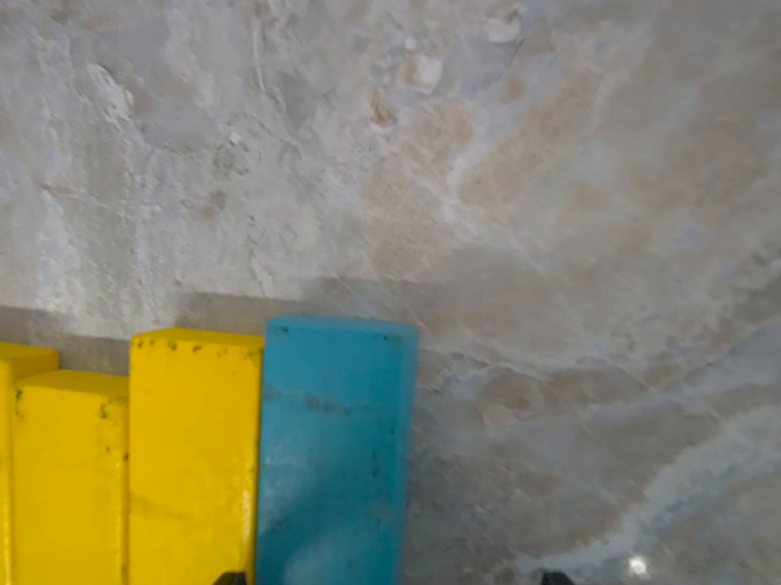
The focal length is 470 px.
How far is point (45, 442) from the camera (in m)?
0.104
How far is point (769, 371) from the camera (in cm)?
9.0
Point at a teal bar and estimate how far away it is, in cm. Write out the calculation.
Position in the image: (330, 490)
Opposite edges: (257, 531), (403, 537)
Apparent span = √((403 - 257)² + (537 - 531)²) = 146 px
Actual span ≈ 3.0 cm
Distance from the camera = focal length × actual span / apparent span = 470 × 3.0 / 146 = 9.7 cm
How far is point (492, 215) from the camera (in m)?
0.097
